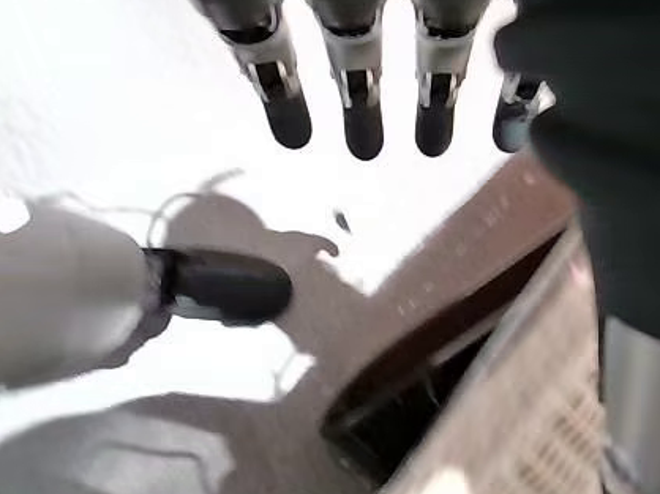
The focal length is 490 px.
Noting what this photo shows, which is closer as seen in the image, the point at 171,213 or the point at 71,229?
the point at 71,229

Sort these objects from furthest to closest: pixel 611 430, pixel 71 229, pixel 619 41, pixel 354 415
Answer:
pixel 354 415 > pixel 71 229 > pixel 611 430 > pixel 619 41

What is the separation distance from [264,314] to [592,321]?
356 mm

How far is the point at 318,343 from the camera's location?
1.605 feet

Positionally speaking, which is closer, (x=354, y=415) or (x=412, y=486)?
(x=412, y=486)

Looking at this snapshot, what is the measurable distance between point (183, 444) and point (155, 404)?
0.044 meters

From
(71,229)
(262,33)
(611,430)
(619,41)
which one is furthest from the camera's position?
(71,229)

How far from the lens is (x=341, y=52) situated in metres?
0.156

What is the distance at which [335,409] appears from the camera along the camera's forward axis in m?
0.481

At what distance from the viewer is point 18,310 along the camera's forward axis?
20.2 cm

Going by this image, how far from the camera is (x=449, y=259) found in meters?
0.529

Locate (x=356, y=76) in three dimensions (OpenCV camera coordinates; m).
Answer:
(0.009, -0.055, 0.165)

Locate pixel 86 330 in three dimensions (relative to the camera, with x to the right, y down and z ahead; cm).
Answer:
(-11.1, 3.9, 23.7)

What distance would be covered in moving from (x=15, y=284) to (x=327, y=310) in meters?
0.323

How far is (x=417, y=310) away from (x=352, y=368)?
0.092 meters

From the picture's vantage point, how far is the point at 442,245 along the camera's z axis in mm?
530

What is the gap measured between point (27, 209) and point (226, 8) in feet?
0.530

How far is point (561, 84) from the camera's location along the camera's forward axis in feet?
0.200

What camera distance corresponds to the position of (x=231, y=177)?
0.499 m

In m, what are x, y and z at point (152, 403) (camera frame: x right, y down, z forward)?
(-0.158, 0.141, 0.453)

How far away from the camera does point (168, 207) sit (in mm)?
483

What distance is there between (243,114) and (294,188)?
0.086m

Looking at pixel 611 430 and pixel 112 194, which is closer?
pixel 611 430
